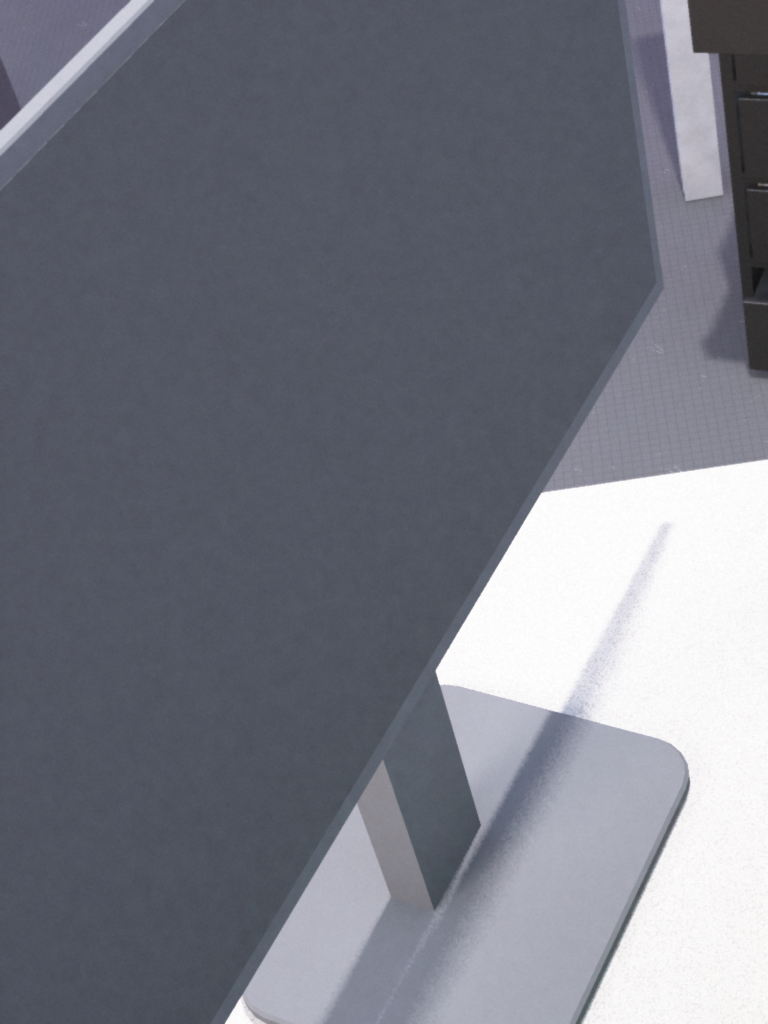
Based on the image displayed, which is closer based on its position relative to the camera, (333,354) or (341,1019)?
(333,354)

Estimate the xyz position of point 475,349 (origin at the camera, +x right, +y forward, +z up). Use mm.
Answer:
(41, 833, 72)

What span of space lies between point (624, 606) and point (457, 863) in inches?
7.80

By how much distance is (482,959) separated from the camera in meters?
0.911

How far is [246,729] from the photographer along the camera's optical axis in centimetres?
72.1

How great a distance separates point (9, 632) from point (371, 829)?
36.2cm

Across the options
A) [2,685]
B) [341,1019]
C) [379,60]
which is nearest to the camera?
[2,685]

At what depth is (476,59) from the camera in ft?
2.562

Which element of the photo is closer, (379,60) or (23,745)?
(23,745)

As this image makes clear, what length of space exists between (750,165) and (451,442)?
166.3 centimetres

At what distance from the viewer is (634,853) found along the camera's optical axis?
93.6cm

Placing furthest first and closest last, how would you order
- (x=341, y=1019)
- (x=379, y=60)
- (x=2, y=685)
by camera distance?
(x=341, y=1019) → (x=379, y=60) → (x=2, y=685)

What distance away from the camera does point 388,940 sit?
93.0cm

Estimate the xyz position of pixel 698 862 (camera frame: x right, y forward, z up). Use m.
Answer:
(0.157, 0.937, -0.175)

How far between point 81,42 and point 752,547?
2.853 metres

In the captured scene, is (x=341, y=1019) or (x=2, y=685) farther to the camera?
(x=341, y=1019)

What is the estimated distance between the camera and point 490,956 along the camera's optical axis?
0.912 meters

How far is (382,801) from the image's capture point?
0.881 m

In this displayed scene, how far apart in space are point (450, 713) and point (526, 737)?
47 millimetres

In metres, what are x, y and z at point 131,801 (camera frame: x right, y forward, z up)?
(-0.089, 0.660, -0.102)

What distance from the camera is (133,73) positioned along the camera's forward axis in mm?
583

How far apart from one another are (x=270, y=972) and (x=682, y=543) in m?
0.352

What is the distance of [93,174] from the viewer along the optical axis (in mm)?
576
